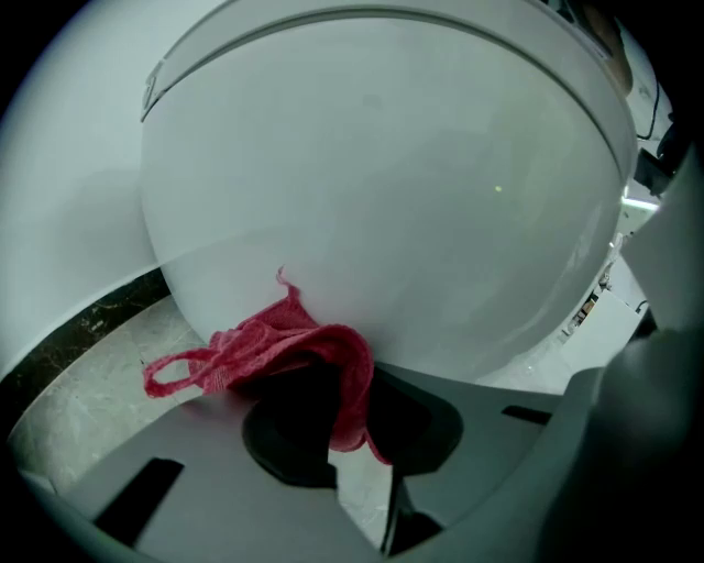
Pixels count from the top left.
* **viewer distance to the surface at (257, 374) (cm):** 8.3
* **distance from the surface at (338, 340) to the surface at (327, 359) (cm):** 1.4
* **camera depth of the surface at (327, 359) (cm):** 9.7
